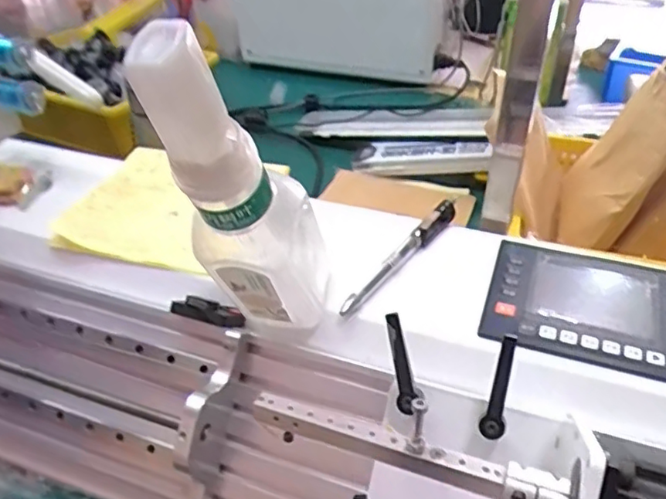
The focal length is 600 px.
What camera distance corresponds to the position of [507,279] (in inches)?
15.92

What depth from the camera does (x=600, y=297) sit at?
38.4 centimetres

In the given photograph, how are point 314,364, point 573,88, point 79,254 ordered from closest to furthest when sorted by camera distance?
point 314,364 → point 79,254 → point 573,88

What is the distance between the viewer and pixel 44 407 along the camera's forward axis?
1.494 feet

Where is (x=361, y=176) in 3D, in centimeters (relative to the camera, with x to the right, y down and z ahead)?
(4.1, -10.3, 84.9)

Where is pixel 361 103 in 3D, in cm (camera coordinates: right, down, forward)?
(7.0, -36.0, 148.3)

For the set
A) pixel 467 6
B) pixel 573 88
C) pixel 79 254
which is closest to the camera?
pixel 79 254

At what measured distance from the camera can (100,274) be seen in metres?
0.50

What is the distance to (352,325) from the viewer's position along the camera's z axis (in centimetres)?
39.0

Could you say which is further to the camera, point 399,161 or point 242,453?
point 399,161

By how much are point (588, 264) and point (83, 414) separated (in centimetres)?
37.2

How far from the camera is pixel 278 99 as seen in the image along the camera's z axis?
1.38 metres

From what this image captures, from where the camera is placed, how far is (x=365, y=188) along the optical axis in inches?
33.70

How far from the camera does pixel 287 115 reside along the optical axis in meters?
1.28

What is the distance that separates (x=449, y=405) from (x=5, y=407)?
36.9 cm

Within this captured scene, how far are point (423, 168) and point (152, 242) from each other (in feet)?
1.59

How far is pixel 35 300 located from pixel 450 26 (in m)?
0.88

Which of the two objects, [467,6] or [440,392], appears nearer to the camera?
[440,392]

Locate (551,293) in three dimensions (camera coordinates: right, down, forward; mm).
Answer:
(142, 28, 390)

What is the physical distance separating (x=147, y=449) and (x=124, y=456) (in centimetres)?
3.1

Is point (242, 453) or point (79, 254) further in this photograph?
point (79, 254)

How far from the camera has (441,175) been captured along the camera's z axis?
35.45 inches

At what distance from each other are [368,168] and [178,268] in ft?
1.45
